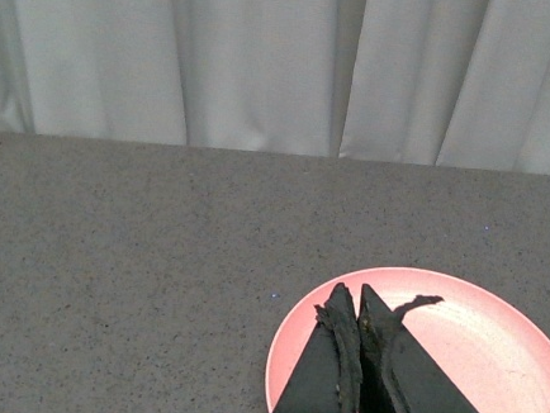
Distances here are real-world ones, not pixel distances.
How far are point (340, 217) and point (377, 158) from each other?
14.0 cm

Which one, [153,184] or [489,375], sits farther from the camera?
[153,184]

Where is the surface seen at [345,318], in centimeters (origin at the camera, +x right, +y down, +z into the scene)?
(1.2, 1.9, 8.6)

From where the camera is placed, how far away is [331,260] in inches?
19.55

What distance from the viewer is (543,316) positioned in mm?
449

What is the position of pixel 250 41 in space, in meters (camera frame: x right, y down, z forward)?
(-0.028, -0.190, 0.585)

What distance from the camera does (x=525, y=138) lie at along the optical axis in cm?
62.1

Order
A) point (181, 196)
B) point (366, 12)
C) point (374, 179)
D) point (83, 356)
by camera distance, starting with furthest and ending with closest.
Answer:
point (374, 179)
point (181, 196)
point (366, 12)
point (83, 356)

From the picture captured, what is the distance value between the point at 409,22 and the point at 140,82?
32.6cm

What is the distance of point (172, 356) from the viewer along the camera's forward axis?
0.40 metres

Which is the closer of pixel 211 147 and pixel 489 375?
pixel 489 375

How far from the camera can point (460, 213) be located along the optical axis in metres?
0.57

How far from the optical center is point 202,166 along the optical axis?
0.63 metres

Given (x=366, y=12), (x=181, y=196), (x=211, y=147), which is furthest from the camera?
(x=211, y=147)

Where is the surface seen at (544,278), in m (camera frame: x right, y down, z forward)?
(0.268, 0.071, 0.489)

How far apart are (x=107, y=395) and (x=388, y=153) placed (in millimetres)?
441

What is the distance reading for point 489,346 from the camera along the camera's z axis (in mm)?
404

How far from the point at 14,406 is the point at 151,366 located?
0.316ft

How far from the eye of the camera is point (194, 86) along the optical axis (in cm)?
63.5

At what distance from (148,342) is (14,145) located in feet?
1.27

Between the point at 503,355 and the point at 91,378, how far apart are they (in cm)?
32.2

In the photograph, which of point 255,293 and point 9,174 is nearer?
point 255,293

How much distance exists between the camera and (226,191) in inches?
23.17
